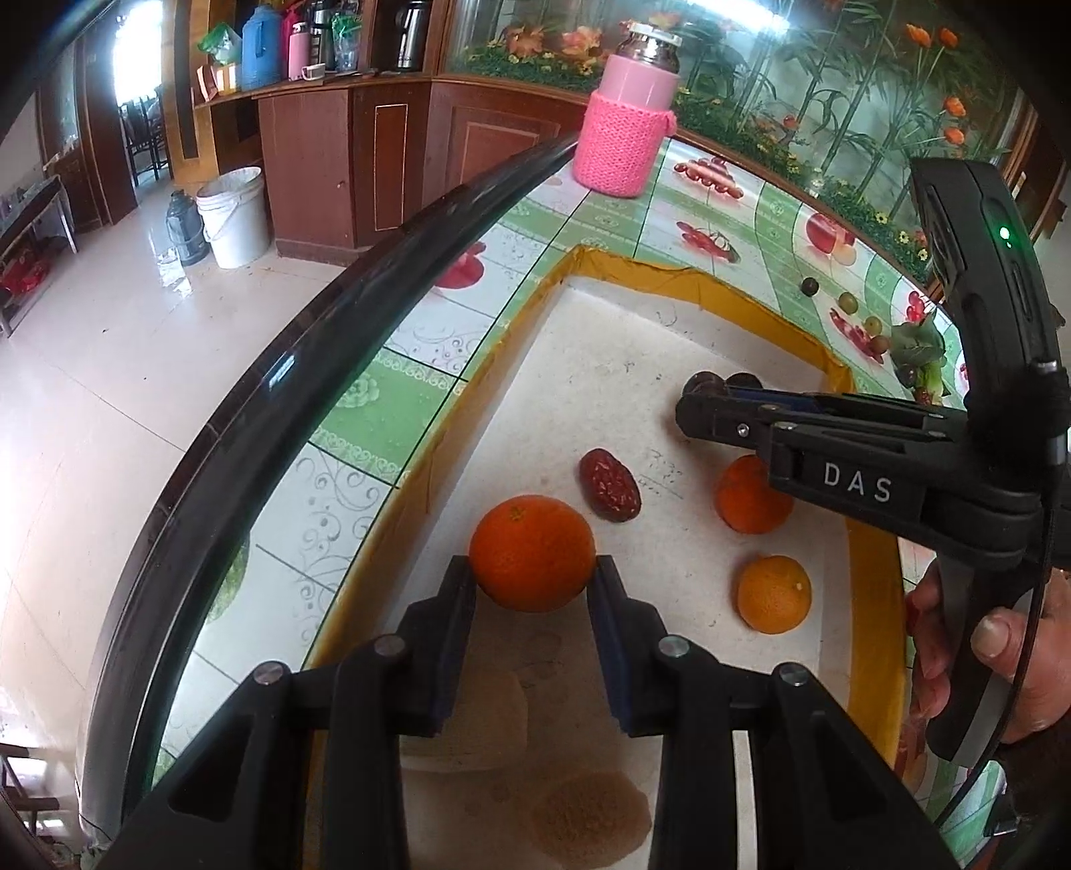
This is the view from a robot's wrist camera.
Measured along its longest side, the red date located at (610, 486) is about 3.0 cm.
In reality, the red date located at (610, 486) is 2.0 cm wide.
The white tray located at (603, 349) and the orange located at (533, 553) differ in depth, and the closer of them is the orange.
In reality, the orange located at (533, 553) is 3.4 cm wide.
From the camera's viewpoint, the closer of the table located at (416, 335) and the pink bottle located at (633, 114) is the table.
